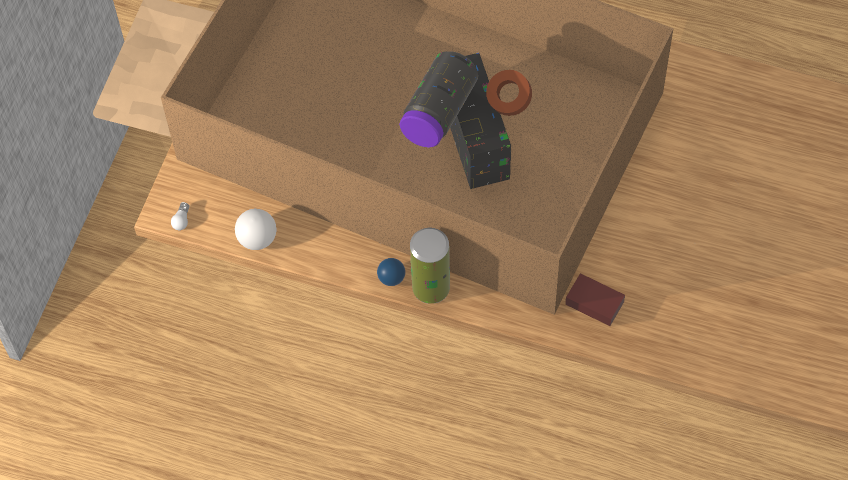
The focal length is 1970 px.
(1) What's the camera-distance offset of pixel column 265, row 278 beyond pixel column 250, row 89?
Solution: 59 cm
(2) Say the depth of the can seen at column 430, row 265.
Solution: 265 cm
(3) distance camera the ball seen at column 255, row 229
Solution: 276 cm
(4) what is distance of the box seen at column 481, row 135 to the camera
Solution: 277 cm
